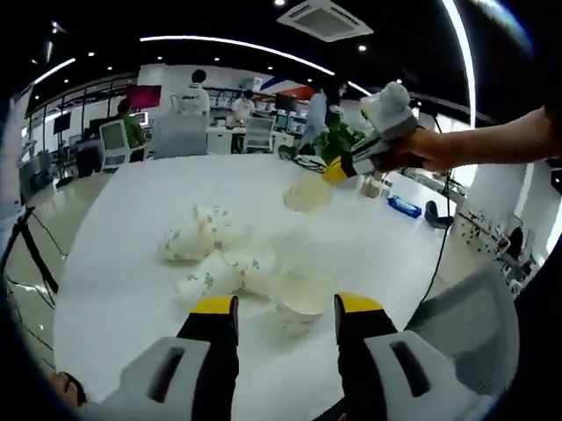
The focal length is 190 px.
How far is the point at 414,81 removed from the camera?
2.938m

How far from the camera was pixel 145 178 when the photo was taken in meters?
0.615

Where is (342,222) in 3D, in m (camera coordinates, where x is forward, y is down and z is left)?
(0.545, 0.037, -0.173)

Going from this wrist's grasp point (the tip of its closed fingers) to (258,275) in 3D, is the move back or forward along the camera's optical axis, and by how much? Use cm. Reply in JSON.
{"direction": "forward", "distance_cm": 12.6}

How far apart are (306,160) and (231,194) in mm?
797

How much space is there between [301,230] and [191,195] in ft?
1.206

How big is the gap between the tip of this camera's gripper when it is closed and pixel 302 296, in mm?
92

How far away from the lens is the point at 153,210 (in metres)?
0.431

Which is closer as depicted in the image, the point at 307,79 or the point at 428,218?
the point at 428,218

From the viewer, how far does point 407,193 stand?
3.417 feet

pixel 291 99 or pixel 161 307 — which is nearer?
pixel 161 307

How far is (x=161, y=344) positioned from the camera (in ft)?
0.152

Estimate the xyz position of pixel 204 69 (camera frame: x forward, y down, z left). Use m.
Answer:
(3.515, -3.734, 2.147)

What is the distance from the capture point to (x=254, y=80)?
4389 mm

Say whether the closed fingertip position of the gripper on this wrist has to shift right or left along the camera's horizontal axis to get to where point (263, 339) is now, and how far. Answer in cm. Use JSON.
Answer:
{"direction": "left", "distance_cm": 2.6}

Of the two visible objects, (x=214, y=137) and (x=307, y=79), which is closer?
(x=214, y=137)

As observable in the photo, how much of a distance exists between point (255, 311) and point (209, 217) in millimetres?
209

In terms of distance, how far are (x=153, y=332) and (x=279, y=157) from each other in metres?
1.201

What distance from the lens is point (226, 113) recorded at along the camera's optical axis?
4432mm

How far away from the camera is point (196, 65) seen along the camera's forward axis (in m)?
3.334

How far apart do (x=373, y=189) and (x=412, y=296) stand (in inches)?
24.01

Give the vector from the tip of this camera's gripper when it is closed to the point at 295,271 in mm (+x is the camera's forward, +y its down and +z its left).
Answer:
(110, 30, -16)

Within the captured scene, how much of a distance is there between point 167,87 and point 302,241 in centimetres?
511.1

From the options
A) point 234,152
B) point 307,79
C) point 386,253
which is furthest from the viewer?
point 307,79

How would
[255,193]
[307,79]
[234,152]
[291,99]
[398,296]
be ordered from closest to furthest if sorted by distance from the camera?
[398,296] < [255,193] < [234,152] < [291,99] < [307,79]

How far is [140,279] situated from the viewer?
236mm

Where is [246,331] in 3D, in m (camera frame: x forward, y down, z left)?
(0.215, 0.168, 0.054)
